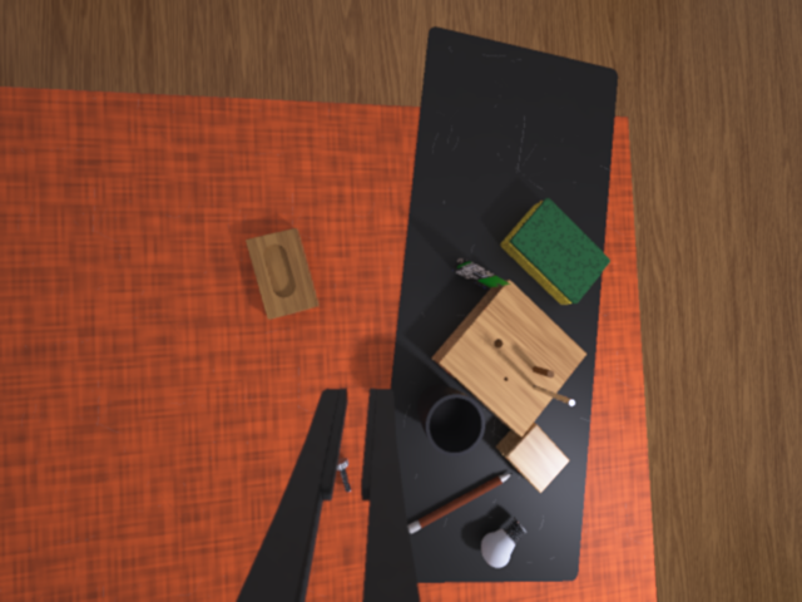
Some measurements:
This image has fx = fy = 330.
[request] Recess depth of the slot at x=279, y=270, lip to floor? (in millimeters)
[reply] 6
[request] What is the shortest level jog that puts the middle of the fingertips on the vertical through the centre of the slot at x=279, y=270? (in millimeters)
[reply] 92
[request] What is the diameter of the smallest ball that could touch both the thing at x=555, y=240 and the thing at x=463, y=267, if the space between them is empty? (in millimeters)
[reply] 31
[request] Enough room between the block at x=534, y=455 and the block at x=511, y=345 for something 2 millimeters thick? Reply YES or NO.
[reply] YES.
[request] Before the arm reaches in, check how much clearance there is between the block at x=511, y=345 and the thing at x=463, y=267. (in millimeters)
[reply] 5
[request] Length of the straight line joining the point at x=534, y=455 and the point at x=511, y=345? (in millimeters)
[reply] 113
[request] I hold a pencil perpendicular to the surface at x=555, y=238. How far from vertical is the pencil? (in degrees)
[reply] 0
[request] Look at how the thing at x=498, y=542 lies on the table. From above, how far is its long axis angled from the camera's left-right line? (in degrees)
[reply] 40
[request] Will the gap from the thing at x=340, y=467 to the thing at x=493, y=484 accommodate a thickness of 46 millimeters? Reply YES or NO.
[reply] YES.
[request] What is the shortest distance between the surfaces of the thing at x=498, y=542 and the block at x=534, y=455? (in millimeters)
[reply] 36
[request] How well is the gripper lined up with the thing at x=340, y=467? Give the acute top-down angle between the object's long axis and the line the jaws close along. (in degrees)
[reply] 74
